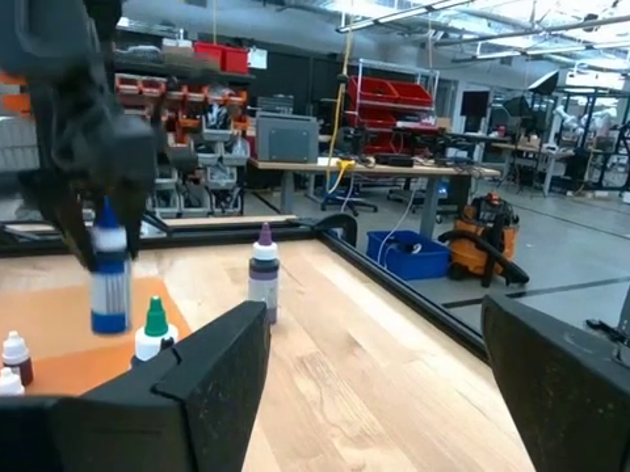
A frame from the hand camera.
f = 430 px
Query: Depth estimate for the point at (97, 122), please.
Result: 0.31 m
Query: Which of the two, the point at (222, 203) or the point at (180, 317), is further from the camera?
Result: the point at (222, 203)
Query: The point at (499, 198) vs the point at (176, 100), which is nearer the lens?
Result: the point at (176, 100)
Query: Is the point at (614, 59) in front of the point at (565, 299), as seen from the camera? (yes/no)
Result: no
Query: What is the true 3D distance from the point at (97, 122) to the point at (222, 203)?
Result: 2.10 m
